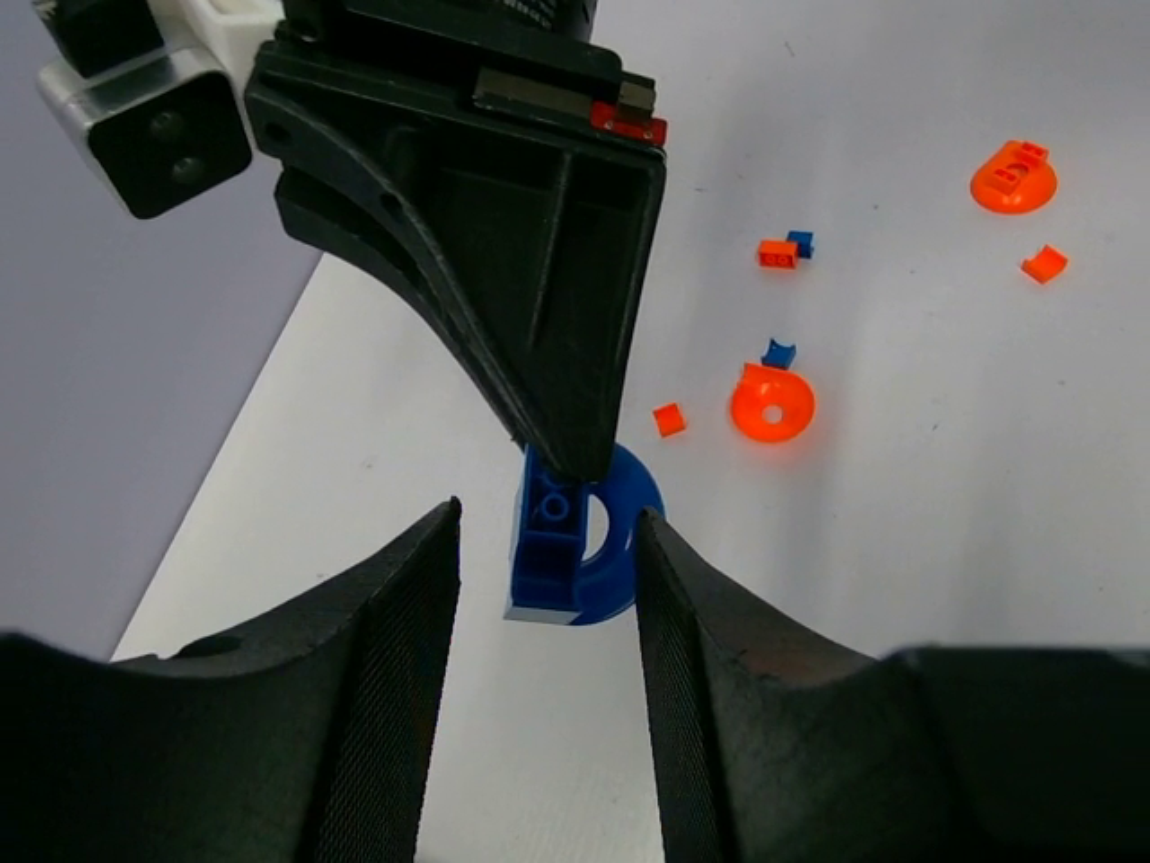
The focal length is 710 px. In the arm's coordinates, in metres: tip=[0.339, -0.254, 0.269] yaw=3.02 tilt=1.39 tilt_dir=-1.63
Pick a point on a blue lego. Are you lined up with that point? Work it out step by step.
Blue lego: pixel (579, 536)
Going straight down, the gripper lands at: (571, 545)
Offset right in the image ≈ 0.003 m
Offset up in the image ≈ 0.001 m
Image right, in the arm's axes = (cos(yaw), sin(yaw)) = (cos(3.02), sin(3.02)) = (-0.993, 0.121)
Image up, in the arm's axes = (-sin(yaw), cos(yaw)) = (-0.121, -0.993)
Move = offset right · image right + offset up · image up = 0.003 · (-0.993, 0.121) + 0.001 · (-0.121, -0.993) = (-0.003, -0.001) m
Goal = tip + move = (0.339, -0.254) + (-0.003, -0.001) = (0.336, -0.255) m
Length of the move = √((-0.003)² + (-0.001)²) = 0.003 m
Lined up (within 0.02 m)? 0.003 < 0.02, so yes
